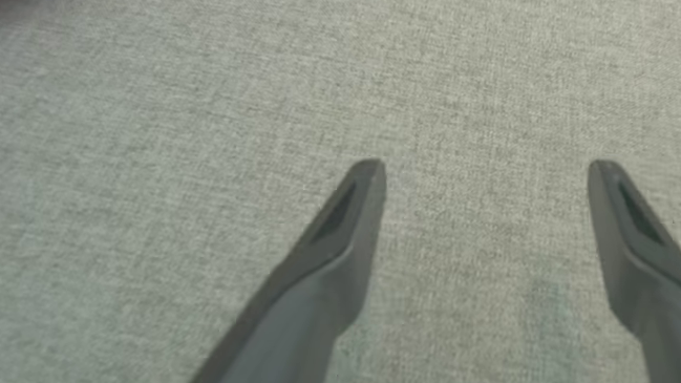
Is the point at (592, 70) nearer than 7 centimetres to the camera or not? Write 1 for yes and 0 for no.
0
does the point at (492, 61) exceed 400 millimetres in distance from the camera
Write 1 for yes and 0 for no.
0
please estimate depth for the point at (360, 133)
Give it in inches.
Roughly 5.9 inches.
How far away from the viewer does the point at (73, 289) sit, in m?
Roughly 0.136 metres.
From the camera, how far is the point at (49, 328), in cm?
Roughly 13.3 centimetres.
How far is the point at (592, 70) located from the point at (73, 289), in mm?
Roughly 157 millimetres.
